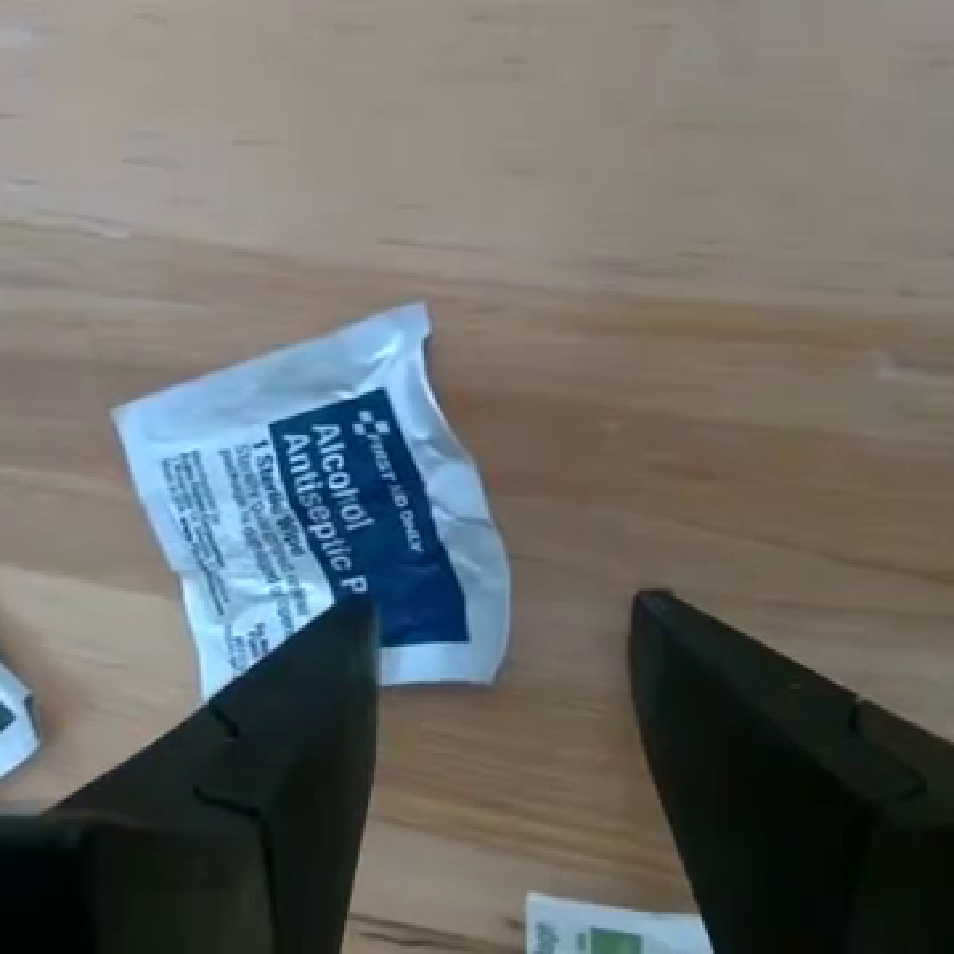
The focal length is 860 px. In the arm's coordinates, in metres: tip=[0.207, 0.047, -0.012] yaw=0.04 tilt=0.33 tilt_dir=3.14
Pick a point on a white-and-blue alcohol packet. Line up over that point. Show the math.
White-and-blue alcohol packet: at (327, 518)
Going straight down, the gripper lands at: (517, 624)
Offset right in the image ≈ -0.026 m
Offset up in the image ≈ 0.012 m
Image right, in the arm's axes = (cos(yaw), sin(yaw)) = (cos(0.04), sin(0.04)) = (0.999, 0.040)
Image up, in the arm's axes = (-sin(yaw), cos(yaw)) = (-0.040, 0.999)
Move = offset right * image right + offset up * image up = -0.026 * (0.999, 0.040) + 0.012 * (-0.040, 0.999) = (-0.026, 0.011) m
Target = tip + move = (0.207, 0.047) + (-0.026, 0.011) = (0.181, 0.058) m
Length of the move = sqrt((-0.026)^2 + 0.011^2) = 0.028 m
Lined up already (within 0.02 m)? 0.028 >= 0.02, so no
